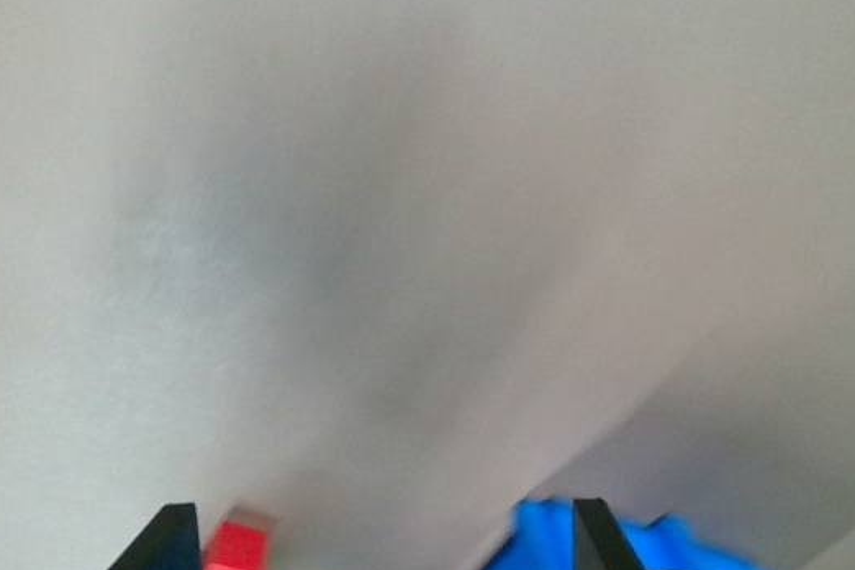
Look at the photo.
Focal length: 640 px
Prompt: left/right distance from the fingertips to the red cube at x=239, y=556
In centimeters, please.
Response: left 12.1

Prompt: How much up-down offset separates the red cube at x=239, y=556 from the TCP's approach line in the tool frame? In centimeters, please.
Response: down 17.0

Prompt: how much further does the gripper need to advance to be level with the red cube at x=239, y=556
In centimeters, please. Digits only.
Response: 26.9

